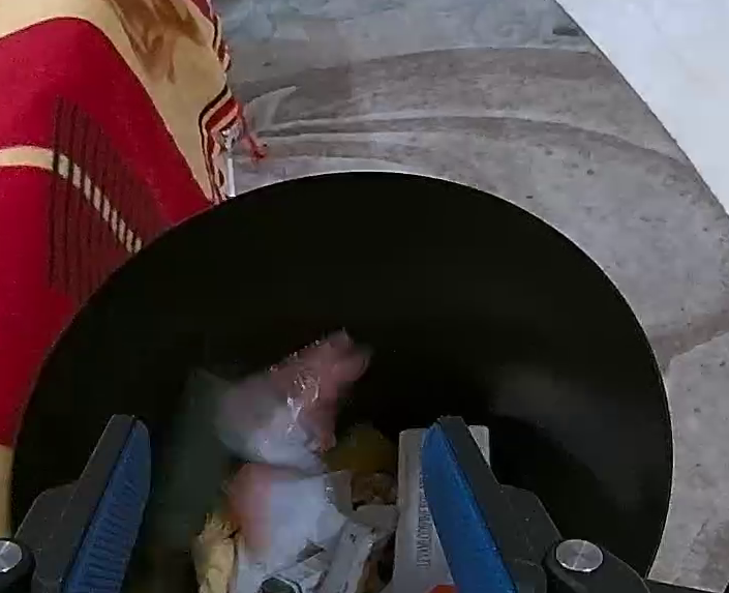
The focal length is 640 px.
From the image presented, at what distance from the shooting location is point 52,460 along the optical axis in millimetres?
190

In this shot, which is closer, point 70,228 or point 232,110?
point 70,228

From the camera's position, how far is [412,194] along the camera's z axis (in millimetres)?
226

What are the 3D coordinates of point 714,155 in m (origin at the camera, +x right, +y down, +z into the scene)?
(0.531, -0.201, 0.839)

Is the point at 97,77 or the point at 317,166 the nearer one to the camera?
the point at 97,77

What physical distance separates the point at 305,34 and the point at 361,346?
0.96m

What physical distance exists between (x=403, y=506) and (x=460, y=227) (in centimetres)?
14.4

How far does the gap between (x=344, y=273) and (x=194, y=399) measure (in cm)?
8.5

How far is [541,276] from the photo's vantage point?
0.710 ft

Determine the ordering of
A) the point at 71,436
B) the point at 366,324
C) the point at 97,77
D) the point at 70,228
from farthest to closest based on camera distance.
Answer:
the point at 97,77, the point at 366,324, the point at 70,228, the point at 71,436

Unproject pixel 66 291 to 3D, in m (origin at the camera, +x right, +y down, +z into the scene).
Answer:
(-0.118, -0.001, 0.236)

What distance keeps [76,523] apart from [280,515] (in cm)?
22.5

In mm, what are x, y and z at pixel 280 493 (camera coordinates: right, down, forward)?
(-38, 94, 294)

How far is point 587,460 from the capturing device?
0.674 feet

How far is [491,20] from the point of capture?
1.08 metres

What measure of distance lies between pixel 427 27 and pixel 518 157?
0.37 metres

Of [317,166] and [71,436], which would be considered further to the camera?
[317,166]

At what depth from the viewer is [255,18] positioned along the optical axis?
1.17m

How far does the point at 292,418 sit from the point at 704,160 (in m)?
0.81

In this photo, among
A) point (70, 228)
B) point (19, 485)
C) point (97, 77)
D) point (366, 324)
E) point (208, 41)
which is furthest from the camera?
point (208, 41)

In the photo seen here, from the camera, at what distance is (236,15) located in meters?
1.19

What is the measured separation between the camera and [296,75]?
1037 mm

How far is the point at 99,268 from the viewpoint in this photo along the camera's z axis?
268mm
